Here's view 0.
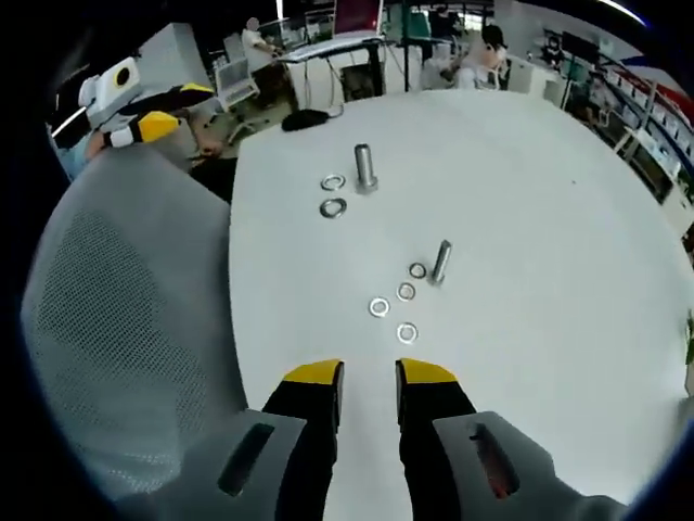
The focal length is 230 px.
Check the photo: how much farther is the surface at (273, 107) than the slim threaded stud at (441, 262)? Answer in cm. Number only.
222.6
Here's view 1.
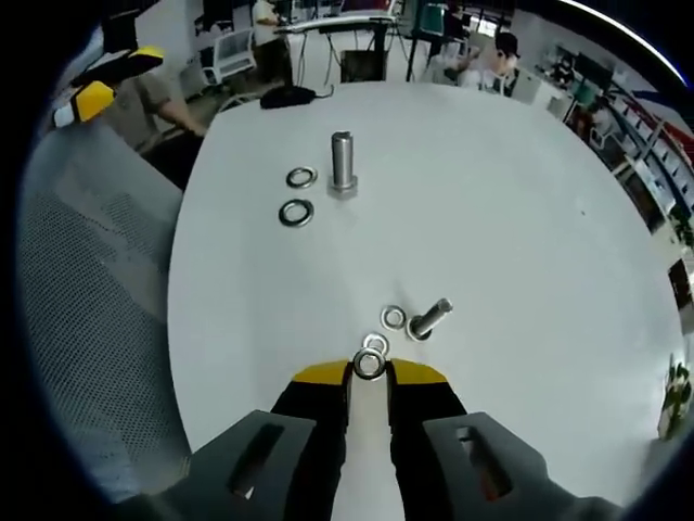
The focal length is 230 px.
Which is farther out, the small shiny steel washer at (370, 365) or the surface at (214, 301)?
surface at (214, 301)
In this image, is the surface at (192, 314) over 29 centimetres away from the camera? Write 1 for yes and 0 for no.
0
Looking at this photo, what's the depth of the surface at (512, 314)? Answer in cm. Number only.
16.9
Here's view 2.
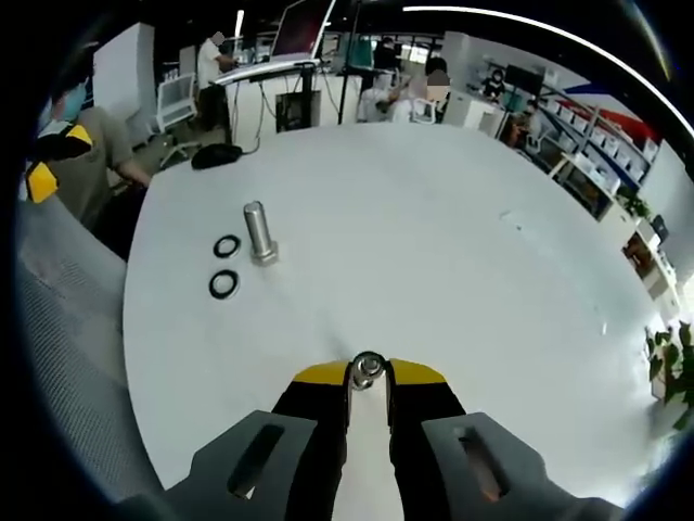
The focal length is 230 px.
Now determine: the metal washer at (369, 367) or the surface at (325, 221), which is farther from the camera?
surface at (325, 221)
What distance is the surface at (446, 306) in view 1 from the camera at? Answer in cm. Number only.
11.0
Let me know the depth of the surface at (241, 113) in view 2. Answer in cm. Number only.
138.3
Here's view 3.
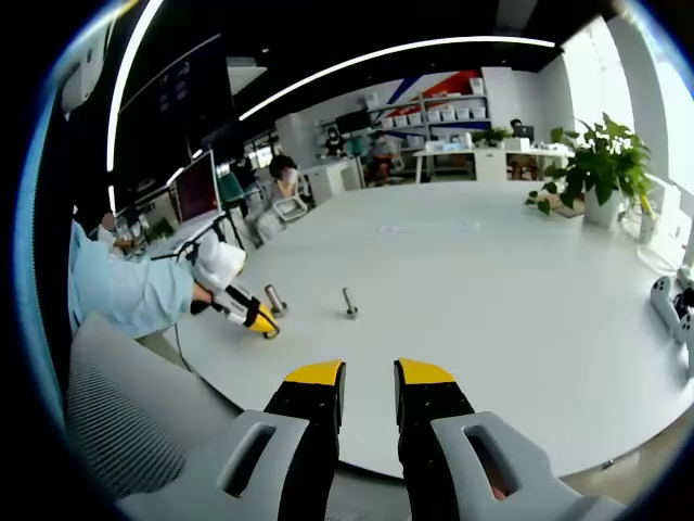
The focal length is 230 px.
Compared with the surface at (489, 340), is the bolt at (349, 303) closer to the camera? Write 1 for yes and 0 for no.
0
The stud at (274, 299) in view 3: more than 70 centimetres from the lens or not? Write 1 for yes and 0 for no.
0
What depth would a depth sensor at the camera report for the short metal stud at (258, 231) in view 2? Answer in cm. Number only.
19.5
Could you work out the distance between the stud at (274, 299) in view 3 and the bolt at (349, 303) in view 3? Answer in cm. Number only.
15.1
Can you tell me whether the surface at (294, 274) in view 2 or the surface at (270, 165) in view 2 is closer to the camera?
surface at (294, 274) in view 2
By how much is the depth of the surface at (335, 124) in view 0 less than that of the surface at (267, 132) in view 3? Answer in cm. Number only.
556.0
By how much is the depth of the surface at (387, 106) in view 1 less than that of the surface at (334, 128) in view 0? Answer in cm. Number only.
6.9
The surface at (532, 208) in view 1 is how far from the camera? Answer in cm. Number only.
23.7
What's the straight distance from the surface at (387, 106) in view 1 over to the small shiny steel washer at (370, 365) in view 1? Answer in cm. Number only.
40.6
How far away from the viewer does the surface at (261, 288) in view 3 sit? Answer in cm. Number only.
54.4
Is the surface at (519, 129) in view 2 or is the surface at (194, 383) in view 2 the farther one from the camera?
surface at (519, 129) in view 2
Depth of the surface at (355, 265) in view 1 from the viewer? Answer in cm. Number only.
18.9
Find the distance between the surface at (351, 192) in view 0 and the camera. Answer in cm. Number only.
29.7
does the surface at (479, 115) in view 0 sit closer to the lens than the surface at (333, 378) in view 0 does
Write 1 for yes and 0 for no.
0
